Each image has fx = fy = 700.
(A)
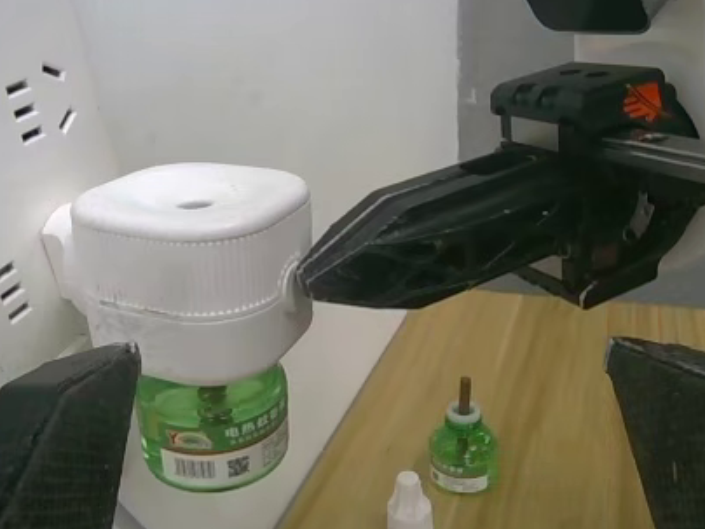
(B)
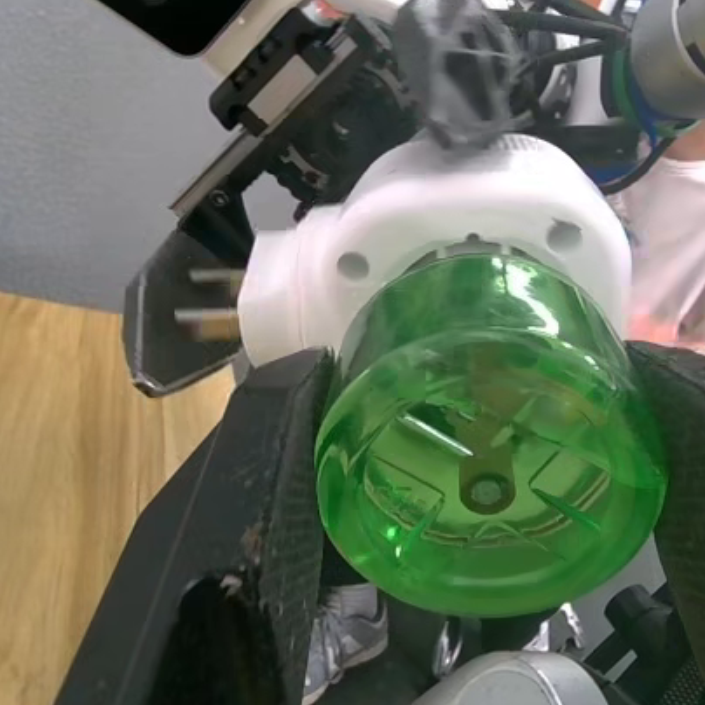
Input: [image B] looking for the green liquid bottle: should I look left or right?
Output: Right
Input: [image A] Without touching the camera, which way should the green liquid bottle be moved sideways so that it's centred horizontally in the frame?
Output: Right
